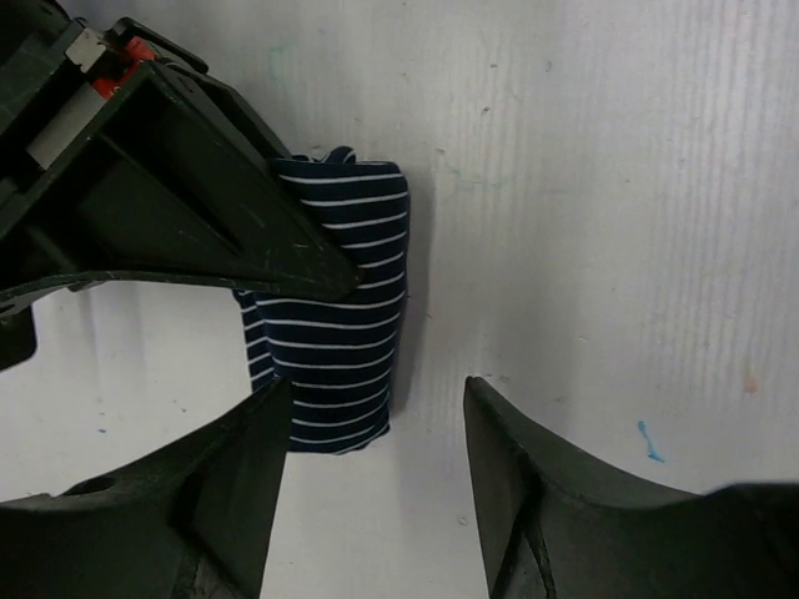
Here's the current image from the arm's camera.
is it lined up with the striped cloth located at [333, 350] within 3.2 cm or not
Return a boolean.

True

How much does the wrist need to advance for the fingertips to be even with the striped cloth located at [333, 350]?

Approximately 0.6 in.

